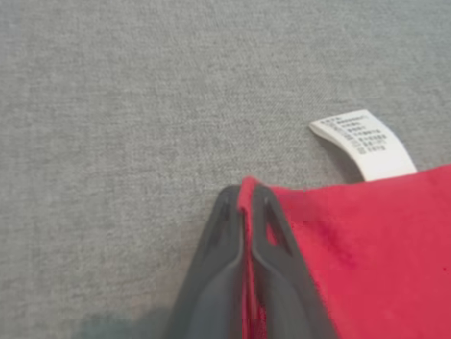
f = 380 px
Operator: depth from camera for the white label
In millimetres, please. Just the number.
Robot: 126
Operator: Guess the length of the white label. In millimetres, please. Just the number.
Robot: 31
